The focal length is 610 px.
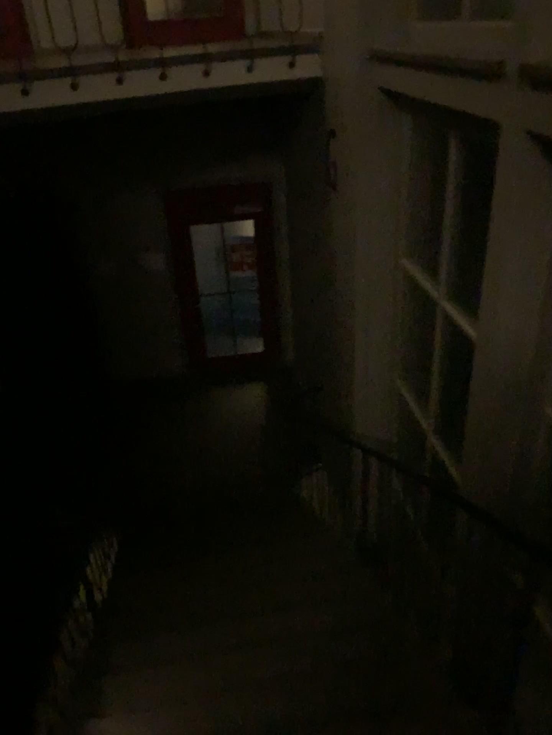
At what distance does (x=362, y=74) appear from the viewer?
3.22 m

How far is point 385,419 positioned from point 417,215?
57.5 inches

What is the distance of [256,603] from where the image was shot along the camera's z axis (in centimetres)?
335

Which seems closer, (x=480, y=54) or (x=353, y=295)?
(x=480, y=54)

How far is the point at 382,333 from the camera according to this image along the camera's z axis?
3.99 metres

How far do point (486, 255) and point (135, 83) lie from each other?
283 cm

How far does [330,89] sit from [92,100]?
1532 mm

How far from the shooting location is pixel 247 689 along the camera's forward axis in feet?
8.23

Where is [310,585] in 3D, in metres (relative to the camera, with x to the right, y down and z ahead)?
(0.20, 1.29, 3.49)

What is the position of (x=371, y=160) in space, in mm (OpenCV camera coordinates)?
(565, -1170, 3590)

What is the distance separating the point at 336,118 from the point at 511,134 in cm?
213

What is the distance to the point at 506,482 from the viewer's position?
249cm

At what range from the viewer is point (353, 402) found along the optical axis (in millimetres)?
4652

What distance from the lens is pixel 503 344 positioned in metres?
2.26

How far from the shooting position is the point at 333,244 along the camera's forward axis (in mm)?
4367

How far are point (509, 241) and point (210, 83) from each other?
2.81 metres

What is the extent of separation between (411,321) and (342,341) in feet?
3.56

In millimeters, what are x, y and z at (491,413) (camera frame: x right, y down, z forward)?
(859, 214, 2420)

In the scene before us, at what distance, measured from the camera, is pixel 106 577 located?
3982mm
